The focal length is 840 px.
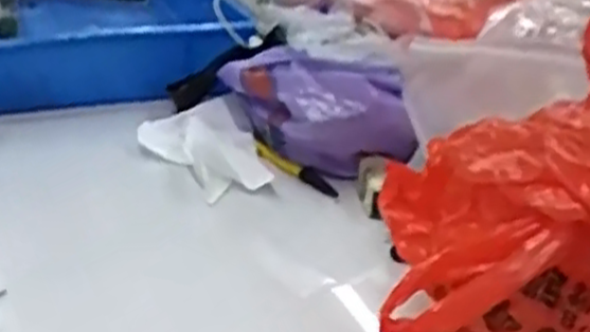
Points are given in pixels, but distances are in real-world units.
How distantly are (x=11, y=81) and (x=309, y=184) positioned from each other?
30.0 centimetres

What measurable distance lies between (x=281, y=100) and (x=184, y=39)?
18.4cm

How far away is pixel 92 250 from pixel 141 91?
27.8 centimetres

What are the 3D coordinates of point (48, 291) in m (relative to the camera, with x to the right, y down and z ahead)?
(-0.165, 0.084, 0.551)

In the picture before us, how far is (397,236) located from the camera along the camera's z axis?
1.593 feet

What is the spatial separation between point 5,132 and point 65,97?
0.082 metres

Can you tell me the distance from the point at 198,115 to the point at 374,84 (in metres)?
0.189

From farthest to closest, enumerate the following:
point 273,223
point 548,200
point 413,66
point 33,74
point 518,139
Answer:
1. point 33,74
2. point 273,223
3. point 413,66
4. point 518,139
5. point 548,200

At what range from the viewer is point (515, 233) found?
39.7cm

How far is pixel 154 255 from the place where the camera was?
614 millimetres

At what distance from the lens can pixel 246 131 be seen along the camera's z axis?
0.755 m

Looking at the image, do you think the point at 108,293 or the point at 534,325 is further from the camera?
the point at 108,293

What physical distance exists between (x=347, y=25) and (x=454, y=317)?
0.382m

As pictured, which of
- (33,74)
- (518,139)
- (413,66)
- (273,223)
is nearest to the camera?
(518,139)

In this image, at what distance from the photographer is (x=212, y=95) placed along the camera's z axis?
81.8cm

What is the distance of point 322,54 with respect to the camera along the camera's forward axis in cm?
68.0

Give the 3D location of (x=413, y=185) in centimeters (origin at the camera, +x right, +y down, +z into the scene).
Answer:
(7.1, 1.2, 51.0)

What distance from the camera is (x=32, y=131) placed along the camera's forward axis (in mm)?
789

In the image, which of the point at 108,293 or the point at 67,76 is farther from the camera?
the point at 67,76

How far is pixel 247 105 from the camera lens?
0.749 m

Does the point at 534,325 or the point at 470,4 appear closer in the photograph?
the point at 534,325

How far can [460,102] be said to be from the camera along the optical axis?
24.78 inches

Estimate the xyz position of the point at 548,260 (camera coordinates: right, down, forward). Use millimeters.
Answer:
(116, 44, 392)
